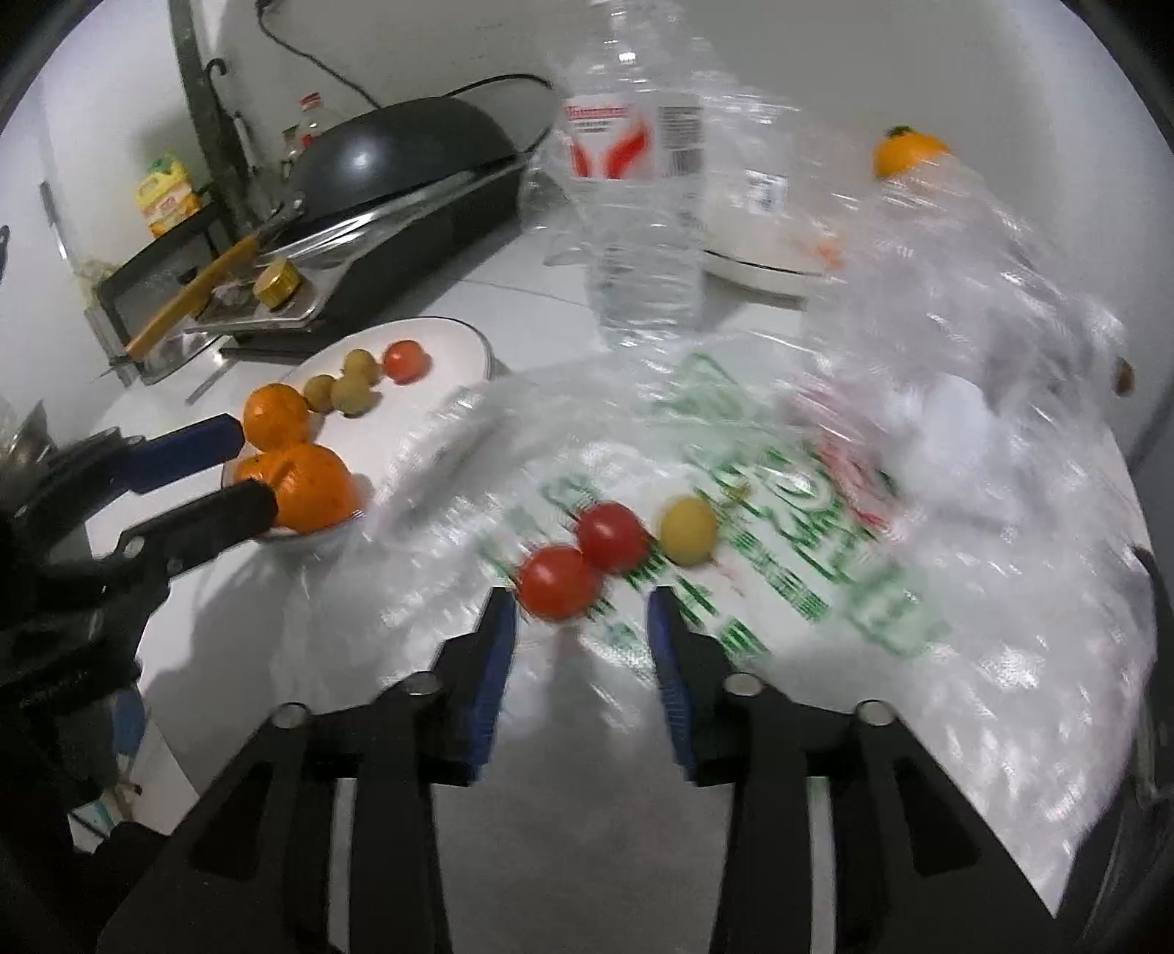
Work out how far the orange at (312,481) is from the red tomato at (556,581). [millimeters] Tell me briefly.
Close to 114 millimeters.

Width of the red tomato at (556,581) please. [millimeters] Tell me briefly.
About 27 millimeters across.

